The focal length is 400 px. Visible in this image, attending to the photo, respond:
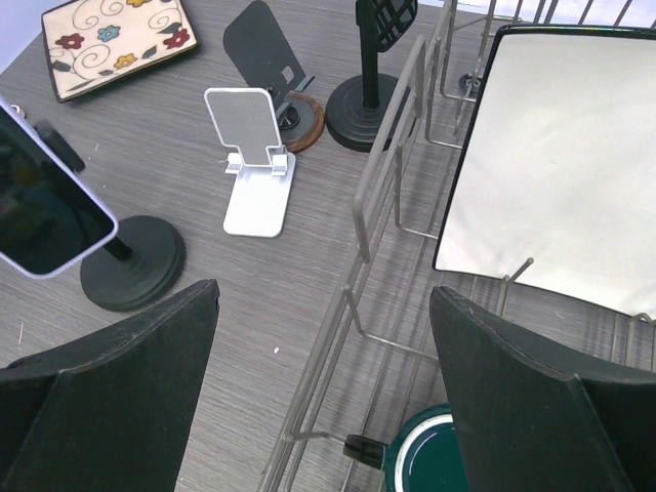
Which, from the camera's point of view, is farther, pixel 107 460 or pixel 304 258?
pixel 304 258

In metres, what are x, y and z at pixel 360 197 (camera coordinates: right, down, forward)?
(0.016, -0.024, 0.203)

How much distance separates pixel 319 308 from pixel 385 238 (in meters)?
0.100

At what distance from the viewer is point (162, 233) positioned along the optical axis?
43.1 cm

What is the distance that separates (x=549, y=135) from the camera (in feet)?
0.713

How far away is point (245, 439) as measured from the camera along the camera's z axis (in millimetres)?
353

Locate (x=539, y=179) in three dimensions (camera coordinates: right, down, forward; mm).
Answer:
(129, -40, 244)

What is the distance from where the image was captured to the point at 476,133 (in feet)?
0.770

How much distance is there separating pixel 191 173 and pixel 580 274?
0.414 metres

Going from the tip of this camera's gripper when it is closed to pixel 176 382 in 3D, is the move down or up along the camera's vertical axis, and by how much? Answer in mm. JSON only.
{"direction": "down", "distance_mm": 20}

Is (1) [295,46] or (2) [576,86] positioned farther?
(1) [295,46]

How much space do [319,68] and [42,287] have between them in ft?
1.392

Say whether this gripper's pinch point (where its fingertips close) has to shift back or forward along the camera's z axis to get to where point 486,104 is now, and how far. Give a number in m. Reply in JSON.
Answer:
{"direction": "forward", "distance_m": 0.066}

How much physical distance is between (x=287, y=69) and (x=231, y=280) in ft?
0.765

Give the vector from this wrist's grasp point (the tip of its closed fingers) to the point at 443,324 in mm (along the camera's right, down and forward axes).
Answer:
(40, 8, -18)

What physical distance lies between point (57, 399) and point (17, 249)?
28.2 centimetres

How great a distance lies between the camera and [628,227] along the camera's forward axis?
0.249 metres

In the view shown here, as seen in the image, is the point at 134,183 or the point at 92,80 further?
the point at 92,80

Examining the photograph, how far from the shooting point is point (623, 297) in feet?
0.995

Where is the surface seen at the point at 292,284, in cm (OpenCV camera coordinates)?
(-3.7, 3.9, 40.8)

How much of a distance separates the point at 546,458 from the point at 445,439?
175 mm

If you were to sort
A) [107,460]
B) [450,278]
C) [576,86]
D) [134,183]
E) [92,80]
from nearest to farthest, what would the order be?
1. [107,460]
2. [576,86]
3. [450,278]
4. [134,183]
5. [92,80]

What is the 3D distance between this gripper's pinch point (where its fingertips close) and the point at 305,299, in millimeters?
254

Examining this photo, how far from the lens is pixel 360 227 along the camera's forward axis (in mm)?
222

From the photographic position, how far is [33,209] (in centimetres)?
27.8

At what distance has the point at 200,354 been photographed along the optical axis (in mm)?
130

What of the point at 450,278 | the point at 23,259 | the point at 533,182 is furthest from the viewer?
the point at 450,278
